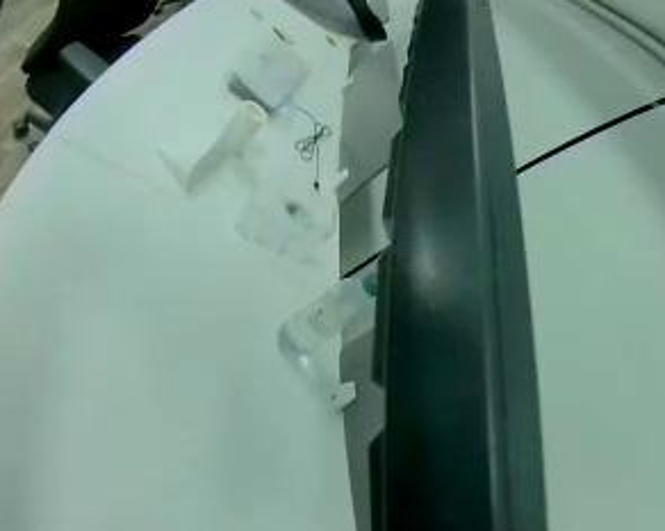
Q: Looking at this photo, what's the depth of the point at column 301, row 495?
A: 487 mm
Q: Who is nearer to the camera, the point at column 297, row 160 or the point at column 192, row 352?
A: The point at column 192, row 352
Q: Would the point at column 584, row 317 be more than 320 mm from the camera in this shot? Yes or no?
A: Yes
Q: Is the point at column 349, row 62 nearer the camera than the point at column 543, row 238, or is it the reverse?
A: The point at column 543, row 238
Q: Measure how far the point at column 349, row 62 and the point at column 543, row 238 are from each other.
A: 1115 mm
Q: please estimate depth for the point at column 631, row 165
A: 631 mm
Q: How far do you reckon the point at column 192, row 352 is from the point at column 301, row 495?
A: 274 mm
